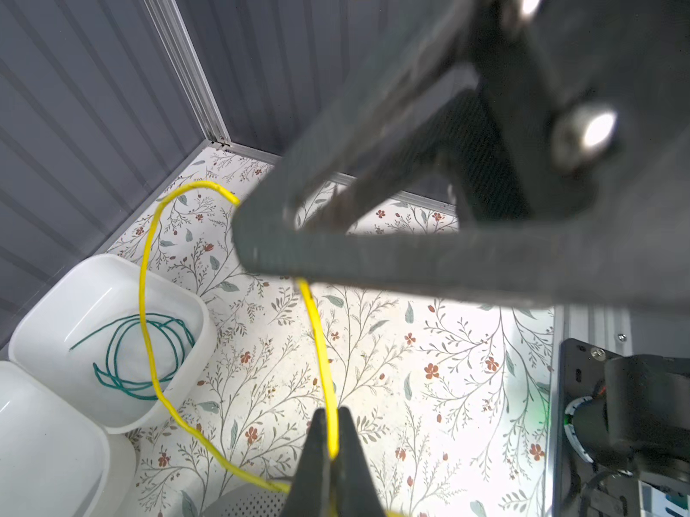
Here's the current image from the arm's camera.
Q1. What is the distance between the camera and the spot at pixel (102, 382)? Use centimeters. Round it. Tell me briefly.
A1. Estimated at 37 cm.

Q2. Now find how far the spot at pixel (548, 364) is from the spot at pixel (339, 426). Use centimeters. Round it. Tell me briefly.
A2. Just about 41 cm.

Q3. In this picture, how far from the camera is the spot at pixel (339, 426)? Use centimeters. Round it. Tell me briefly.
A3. It's 8 cm away.

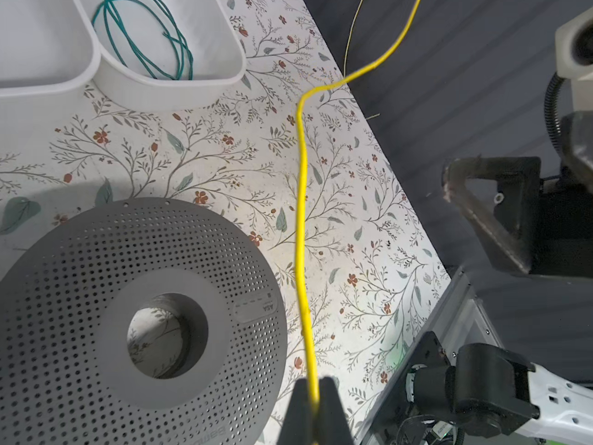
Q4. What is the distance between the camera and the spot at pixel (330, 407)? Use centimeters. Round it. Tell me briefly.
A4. Estimated at 8 cm.

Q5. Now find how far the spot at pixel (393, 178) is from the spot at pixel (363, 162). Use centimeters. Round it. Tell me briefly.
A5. Just about 9 cm.

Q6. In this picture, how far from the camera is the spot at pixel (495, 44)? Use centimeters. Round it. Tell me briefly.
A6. It's 50 cm away.

